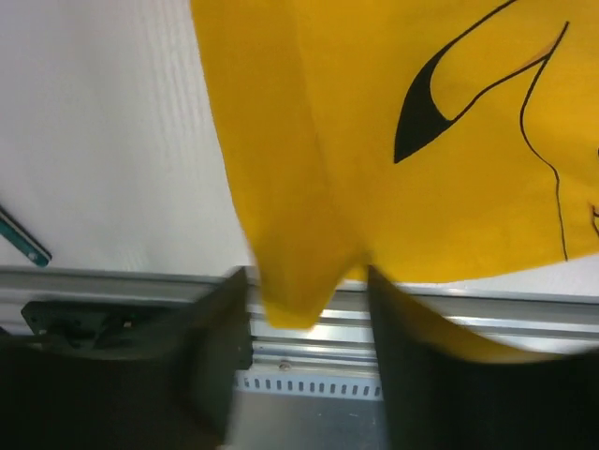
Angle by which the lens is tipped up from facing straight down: 36 degrees
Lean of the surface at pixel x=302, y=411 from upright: 89 degrees
